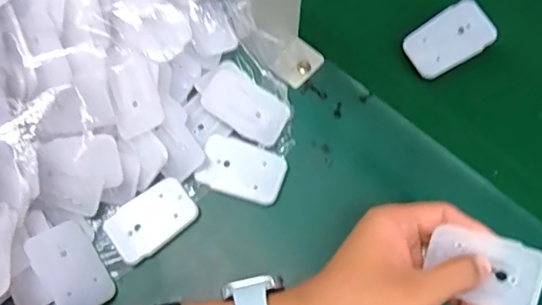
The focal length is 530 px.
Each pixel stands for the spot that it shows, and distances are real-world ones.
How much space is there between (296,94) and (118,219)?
0.179 metres

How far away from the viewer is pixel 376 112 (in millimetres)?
453

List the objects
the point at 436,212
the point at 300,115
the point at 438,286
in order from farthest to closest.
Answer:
the point at 300,115 > the point at 436,212 > the point at 438,286

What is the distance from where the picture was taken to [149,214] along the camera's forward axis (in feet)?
1.370

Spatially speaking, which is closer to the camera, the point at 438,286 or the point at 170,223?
the point at 438,286

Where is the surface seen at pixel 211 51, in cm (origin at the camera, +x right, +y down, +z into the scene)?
(-5.1, -8.5, 44.9)

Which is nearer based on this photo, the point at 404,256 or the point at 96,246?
the point at 404,256

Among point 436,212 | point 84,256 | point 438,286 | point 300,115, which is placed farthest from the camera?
point 300,115

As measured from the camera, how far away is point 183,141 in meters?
0.420

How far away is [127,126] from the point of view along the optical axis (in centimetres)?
41.6

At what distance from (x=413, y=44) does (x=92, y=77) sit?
0.267 metres

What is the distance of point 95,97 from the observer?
1.385 feet

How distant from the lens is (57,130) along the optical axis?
16.40 inches

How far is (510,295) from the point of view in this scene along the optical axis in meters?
0.329

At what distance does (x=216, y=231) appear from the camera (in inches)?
16.45

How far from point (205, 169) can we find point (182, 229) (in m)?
0.052

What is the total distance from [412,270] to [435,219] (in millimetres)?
49

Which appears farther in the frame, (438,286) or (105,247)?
(105,247)

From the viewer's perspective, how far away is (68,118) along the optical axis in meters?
0.413

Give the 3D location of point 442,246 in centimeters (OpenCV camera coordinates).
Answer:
(11.3, 6.2, 34.9)

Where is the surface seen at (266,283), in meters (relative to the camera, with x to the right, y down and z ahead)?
(-0.003, 0.085, 0.345)

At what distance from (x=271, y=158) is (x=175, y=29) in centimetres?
12.6

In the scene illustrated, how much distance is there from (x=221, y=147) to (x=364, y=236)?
151 millimetres
